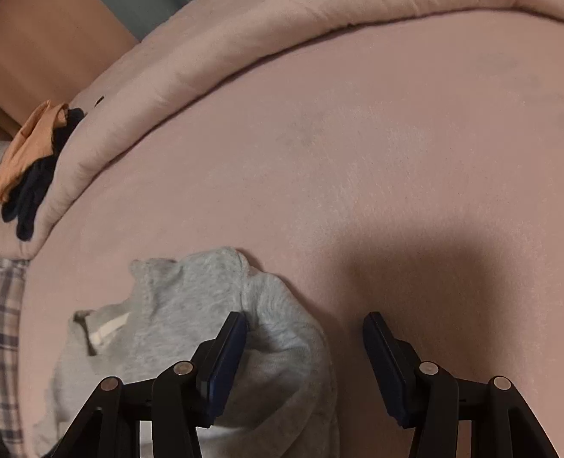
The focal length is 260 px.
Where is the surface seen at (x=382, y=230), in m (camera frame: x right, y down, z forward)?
(0.049, 0.000, 0.121)

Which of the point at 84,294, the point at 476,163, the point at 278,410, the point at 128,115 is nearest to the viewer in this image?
the point at 278,410

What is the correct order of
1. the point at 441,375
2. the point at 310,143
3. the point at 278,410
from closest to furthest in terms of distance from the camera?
the point at 441,375, the point at 278,410, the point at 310,143

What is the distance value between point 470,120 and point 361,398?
6.54 inches

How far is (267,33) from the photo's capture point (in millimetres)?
219

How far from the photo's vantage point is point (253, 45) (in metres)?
0.23

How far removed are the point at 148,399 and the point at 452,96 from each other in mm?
226

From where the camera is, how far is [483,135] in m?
0.11

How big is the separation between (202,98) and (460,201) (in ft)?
0.96

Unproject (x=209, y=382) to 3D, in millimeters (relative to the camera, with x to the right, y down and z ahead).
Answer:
(-24, 47, 70)

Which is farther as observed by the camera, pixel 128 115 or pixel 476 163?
pixel 128 115

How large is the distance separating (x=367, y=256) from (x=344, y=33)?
249 millimetres

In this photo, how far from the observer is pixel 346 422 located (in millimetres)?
88

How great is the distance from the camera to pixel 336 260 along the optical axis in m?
0.12

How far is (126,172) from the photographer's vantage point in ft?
1.01

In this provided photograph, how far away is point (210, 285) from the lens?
0.15 metres

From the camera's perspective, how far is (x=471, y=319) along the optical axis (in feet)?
0.28

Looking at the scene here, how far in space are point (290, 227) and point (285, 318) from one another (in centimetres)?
5.1

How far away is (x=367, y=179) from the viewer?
0.14m

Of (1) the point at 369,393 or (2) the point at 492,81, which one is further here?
(2) the point at 492,81

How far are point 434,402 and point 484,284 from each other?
6.3 centimetres

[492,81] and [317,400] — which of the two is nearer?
[317,400]

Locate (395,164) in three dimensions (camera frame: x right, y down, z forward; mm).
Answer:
(62, -37, 133)
